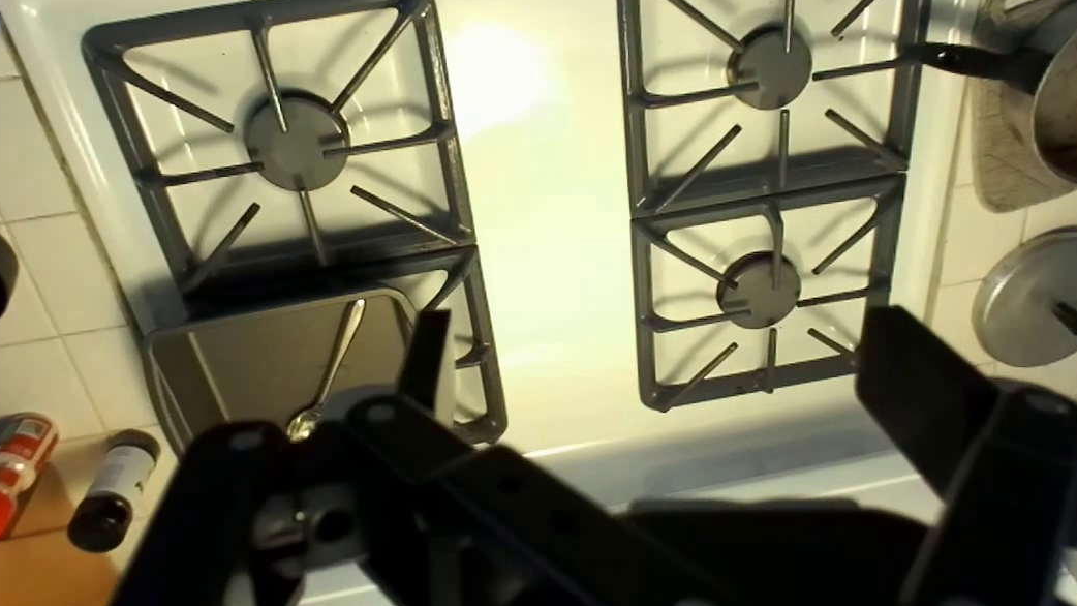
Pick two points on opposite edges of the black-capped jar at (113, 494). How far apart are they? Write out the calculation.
Actual size ≈ 11.5 cm
Endpoints: (87, 551), (144, 432)
Size in pixels = √((144 - 87)² + (551 - 432)²) = 132 px
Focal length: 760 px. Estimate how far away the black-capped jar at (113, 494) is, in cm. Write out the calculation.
Distance from the camera = focal length × actual size / size in pixels = 760 × 11.5 / 132 = 66.2 cm
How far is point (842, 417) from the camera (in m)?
0.835
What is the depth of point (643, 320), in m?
0.752
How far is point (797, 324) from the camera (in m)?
0.775
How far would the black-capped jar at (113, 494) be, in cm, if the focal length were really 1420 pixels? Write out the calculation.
Distance from the camera = focal length × actual size / size in pixels = 1420 × 11.5 / 132 = 123.7 cm
